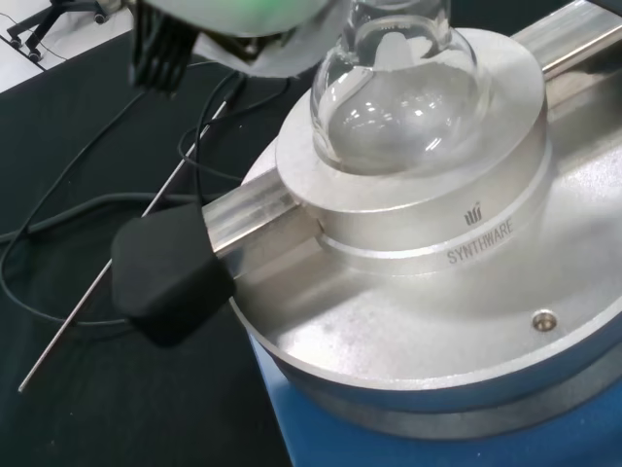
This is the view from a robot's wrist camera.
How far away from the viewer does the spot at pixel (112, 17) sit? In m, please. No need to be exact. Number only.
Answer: 2.73
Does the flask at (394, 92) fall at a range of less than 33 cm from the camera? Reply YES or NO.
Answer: YES
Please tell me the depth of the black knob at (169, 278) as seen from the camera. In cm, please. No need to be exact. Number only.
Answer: 16
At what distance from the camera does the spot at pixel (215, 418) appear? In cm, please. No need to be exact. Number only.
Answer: 27
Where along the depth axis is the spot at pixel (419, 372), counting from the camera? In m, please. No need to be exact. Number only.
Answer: 0.14
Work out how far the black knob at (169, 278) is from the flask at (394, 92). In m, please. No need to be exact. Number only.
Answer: 0.08
